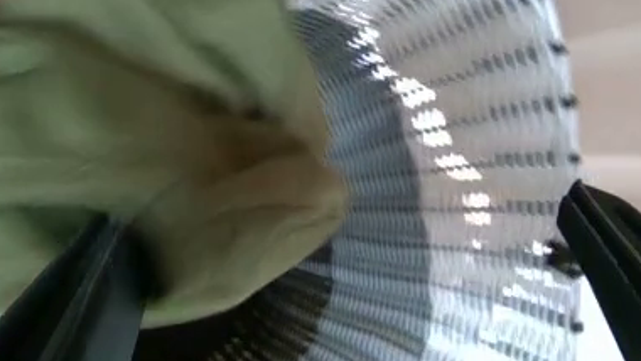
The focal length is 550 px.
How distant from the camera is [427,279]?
17.64 inches

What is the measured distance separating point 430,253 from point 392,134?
0.102 m

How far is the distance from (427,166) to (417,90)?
0.059 meters

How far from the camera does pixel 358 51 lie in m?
0.411

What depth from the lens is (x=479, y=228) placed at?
0.403 meters

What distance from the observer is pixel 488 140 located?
37.7 cm

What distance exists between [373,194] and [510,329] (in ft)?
0.518

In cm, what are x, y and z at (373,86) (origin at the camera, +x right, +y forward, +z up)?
(4.1, 42.6, 7.1)

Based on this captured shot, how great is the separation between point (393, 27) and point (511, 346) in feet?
0.788

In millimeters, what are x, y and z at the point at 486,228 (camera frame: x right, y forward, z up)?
(121, 398, -35)

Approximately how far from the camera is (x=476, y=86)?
37.0 cm

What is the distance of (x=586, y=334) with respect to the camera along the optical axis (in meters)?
0.342

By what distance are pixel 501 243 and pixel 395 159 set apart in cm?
10.8

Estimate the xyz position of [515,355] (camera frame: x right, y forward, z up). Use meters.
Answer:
(0.140, 0.382, -0.125)

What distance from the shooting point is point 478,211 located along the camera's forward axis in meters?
0.402

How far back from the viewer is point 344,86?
0.442 meters

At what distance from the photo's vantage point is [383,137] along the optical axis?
0.446 metres
